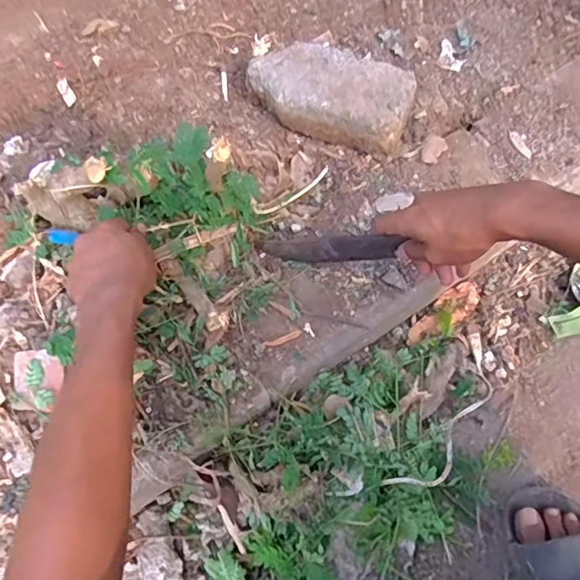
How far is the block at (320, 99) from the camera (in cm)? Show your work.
Opposite edges: (246, 70), (409, 116)
Real size ≈ 21.3 cm
Size in the image = √((409 − 246)² + (116 − 70)²) = 169 px
Focal length ≈ 530 px
Depth = focal length × real size / size in the image = 530 × 21.3 / 169 = 66.8 cm
